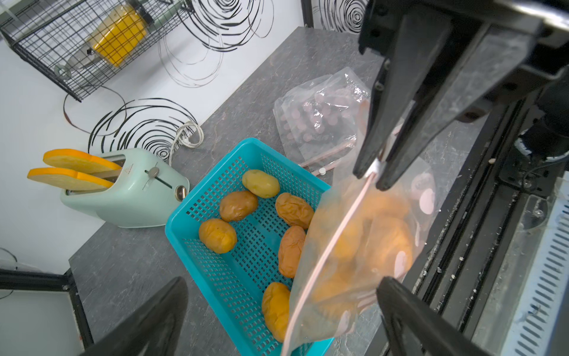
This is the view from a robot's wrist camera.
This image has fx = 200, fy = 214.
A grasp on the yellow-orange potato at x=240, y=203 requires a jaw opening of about 3.3 inches.
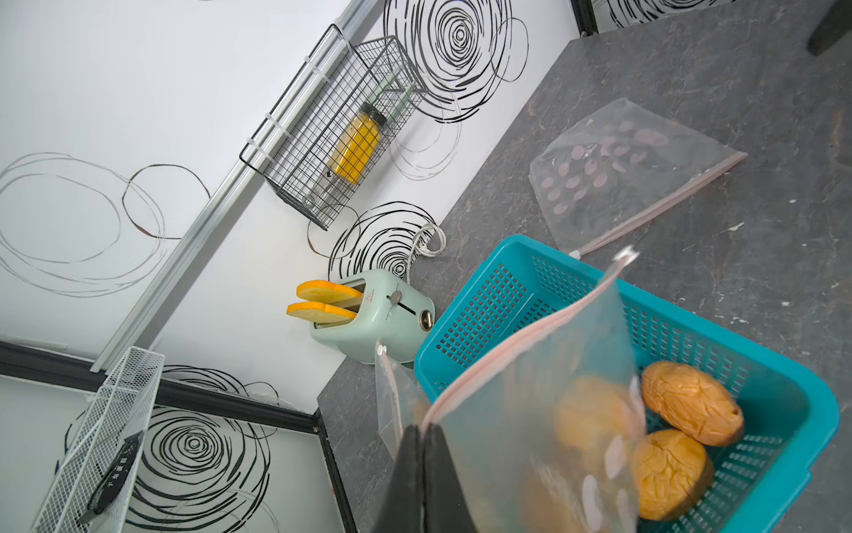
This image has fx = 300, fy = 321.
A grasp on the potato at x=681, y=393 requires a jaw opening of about 2.3 inches.
